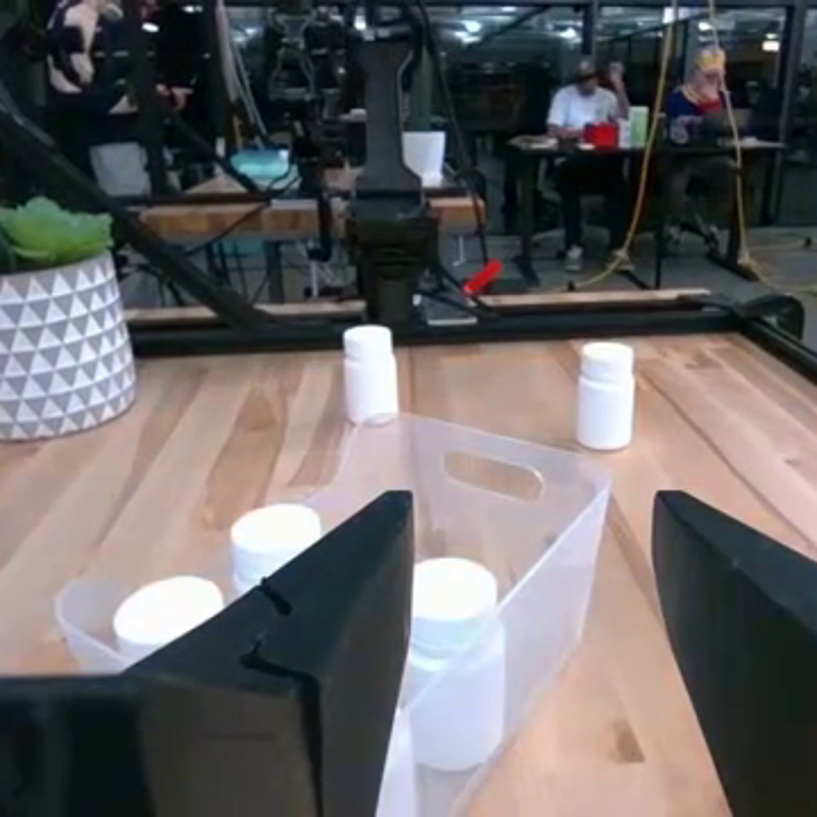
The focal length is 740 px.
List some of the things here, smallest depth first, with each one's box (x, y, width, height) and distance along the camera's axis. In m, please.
- white plastic bottle: [404, 558, 102, 214]; 0.235 m
- white plastic bottle: [111, 576, 114, 89]; 0.250 m
- white plastic bottle: [231, 504, 91, 93]; 0.291 m
- clear plastic bin: [57, 415, 553, 402]; 0.357 m
- white plastic bottle: [576, 343, 59, 109]; 0.512 m
- white plastic bottle: [343, 325, 56, 99]; 0.555 m
- wooden desk: [141, 170, 336, 71]; 1.609 m

